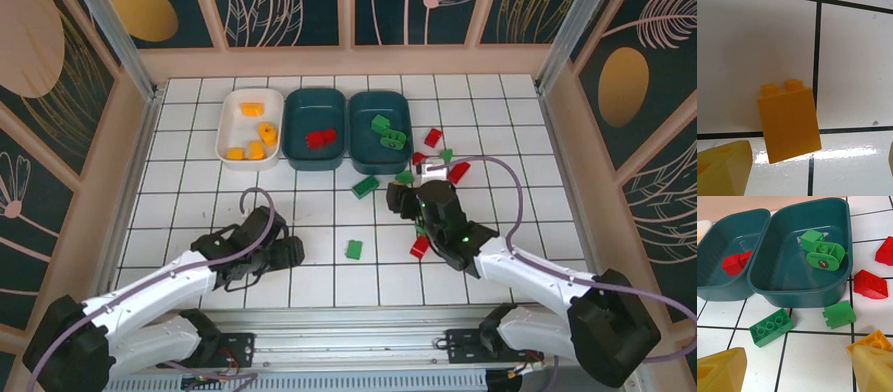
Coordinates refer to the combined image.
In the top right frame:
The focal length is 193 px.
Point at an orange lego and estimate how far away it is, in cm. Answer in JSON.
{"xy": [788, 123], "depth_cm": 10.9}
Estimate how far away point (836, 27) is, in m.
0.148
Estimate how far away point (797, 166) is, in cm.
14.5
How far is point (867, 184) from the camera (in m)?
0.164
